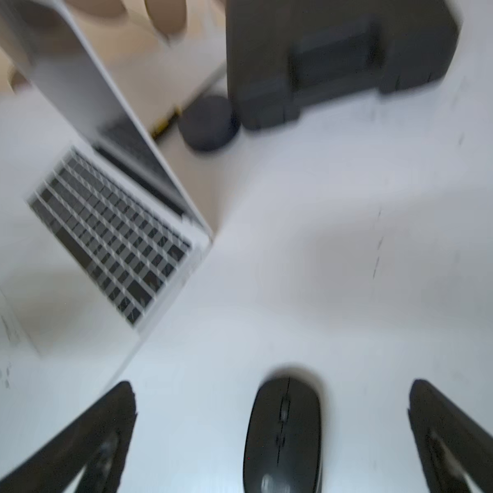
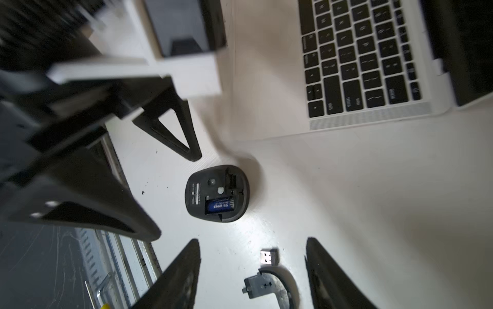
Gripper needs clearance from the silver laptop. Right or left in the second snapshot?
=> Left.
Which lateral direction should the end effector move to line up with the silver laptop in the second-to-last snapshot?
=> Left.
